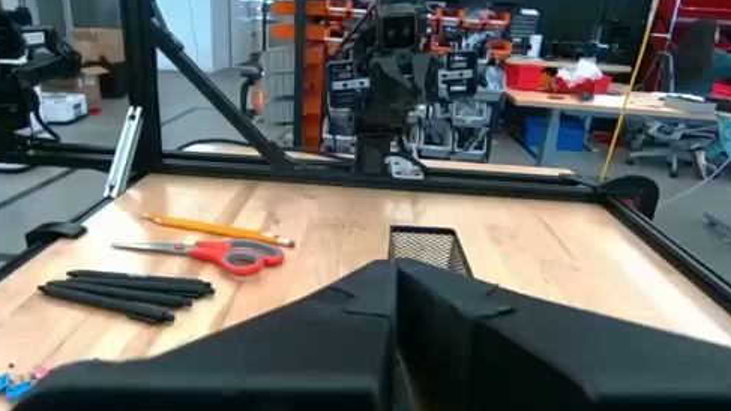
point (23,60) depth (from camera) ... 694mm
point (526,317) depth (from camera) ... 63mm
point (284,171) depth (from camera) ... 771mm
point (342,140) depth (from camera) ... 2335mm
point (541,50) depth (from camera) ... 3782mm
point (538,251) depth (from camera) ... 608mm
